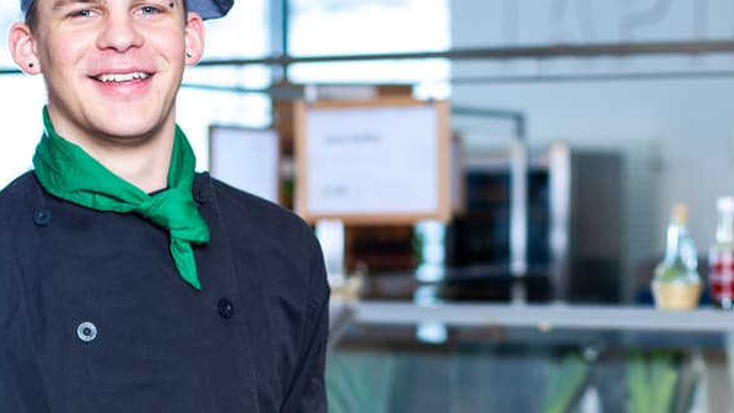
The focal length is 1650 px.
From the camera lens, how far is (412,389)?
3.22 metres

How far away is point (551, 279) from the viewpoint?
8306 mm

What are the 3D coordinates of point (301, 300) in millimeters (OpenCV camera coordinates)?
(-72, 104, 1830)

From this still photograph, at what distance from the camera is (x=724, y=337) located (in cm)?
320

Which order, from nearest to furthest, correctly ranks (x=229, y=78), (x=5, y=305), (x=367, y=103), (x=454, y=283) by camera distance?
(x=5, y=305) → (x=367, y=103) → (x=454, y=283) → (x=229, y=78)

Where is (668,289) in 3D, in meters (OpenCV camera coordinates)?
(0.62, 0.17, 3.36)

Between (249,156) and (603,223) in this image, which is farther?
(603,223)

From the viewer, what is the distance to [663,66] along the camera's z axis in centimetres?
887

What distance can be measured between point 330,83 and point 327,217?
0.75 meters

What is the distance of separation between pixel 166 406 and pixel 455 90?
731cm

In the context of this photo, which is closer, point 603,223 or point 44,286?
point 44,286

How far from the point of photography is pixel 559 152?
26.5ft

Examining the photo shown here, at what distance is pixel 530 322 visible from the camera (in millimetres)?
3357

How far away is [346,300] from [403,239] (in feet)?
14.0

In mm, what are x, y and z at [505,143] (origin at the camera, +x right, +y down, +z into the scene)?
(733, -332, 8707)

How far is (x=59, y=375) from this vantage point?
63.4 inches

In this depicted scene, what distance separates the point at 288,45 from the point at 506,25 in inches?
67.6

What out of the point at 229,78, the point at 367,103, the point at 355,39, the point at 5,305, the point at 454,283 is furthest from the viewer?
the point at 229,78

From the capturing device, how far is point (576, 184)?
27.4 ft

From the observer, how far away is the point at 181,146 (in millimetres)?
1749

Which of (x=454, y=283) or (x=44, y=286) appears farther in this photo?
(x=454, y=283)

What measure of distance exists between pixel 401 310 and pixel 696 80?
5.17 metres

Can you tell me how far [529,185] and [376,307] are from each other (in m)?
5.08
